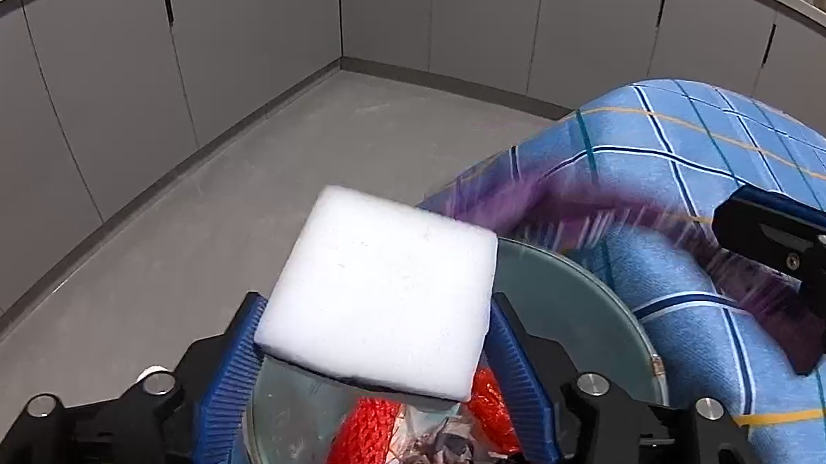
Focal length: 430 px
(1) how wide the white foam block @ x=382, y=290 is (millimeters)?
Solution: 56 millimeters, roughly.
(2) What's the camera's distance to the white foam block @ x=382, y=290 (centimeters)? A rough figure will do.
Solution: 11 centimeters or so.
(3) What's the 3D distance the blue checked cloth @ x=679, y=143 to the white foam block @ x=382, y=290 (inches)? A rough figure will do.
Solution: Close to 14 inches.
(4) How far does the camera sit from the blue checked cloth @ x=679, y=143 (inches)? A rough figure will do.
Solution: 13 inches from the camera.
